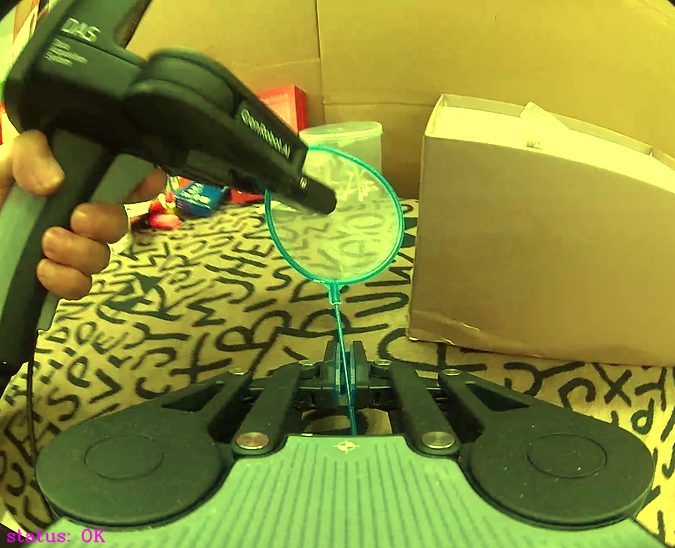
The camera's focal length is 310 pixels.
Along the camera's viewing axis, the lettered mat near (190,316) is twenty-one centimetres out.
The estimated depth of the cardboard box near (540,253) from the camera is twelve centimetres.
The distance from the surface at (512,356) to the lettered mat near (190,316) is twenty-one centimetres.
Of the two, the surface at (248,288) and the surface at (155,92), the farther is the surface at (248,288).
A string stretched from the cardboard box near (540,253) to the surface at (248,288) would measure twenty centimetres.
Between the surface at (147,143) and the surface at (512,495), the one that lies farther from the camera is the surface at (147,143).
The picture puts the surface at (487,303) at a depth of fifteen centimetres.
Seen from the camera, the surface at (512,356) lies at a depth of sixteen centimetres.
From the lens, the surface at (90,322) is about twenty centimetres away.
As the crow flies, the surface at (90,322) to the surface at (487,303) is thirty centimetres.
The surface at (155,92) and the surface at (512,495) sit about thirteen centimetres from each other.
